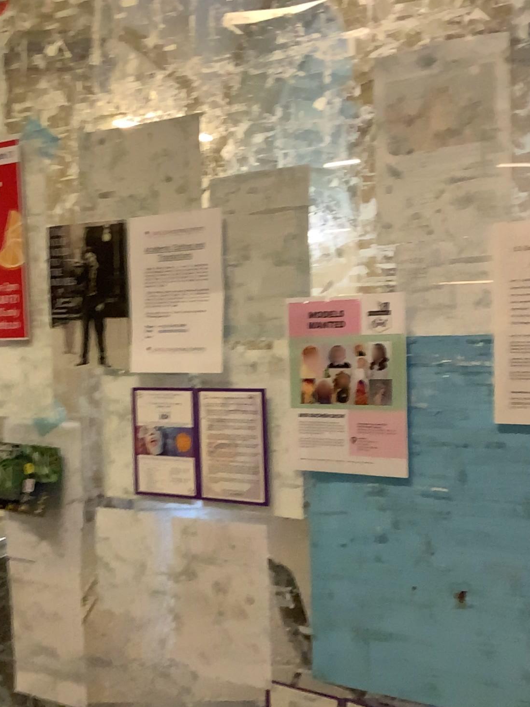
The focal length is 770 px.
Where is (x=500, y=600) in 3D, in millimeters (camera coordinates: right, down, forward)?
(367, 385, 1206)

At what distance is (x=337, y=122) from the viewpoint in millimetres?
1303

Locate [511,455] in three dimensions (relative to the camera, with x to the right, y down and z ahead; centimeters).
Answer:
(38, 16, 119)

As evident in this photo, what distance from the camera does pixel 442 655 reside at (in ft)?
4.11

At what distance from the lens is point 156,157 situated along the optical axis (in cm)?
148

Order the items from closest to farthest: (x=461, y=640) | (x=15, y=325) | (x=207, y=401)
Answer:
1. (x=461, y=640)
2. (x=207, y=401)
3. (x=15, y=325)

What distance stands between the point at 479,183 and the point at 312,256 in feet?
0.96

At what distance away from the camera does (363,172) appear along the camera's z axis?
1.28 metres

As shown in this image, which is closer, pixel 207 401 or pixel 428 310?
pixel 428 310

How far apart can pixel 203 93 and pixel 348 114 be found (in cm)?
30

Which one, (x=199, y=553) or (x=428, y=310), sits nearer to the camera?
(x=428, y=310)

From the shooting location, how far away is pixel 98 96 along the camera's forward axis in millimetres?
1529

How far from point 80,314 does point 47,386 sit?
19 centimetres

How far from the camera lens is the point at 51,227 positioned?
5.26ft

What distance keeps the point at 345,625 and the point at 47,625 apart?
0.71m

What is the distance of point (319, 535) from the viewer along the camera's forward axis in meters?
1.34

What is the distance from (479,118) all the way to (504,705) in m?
0.91

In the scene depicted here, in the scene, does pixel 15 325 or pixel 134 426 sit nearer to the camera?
pixel 134 426

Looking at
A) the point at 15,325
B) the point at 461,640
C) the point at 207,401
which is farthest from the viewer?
the point at 15,325

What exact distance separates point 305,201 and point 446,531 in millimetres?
598

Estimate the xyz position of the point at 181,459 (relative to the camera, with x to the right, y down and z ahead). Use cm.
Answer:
(-16, 20, 145)

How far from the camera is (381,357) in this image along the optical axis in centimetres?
125

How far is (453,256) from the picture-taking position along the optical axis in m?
1.22
